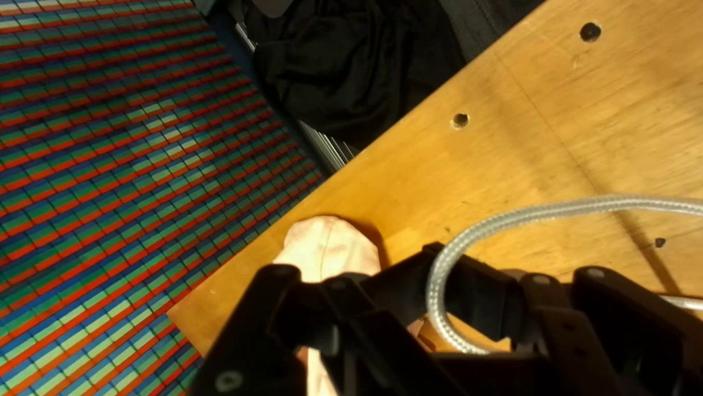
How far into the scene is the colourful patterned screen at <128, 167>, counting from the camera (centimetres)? About 96.7 centimeters
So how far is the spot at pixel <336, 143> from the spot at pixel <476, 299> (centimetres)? About 133.1 centimeters
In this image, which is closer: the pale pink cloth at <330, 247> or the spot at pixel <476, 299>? The spot at pixel <476, 299>
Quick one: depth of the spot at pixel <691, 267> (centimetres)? About 22.9 centimeters
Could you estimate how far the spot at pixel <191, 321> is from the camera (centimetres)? About 60.6 centimeters
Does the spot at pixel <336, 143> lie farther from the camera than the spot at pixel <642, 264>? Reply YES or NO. YES
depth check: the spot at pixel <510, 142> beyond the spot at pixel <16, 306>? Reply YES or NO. NO
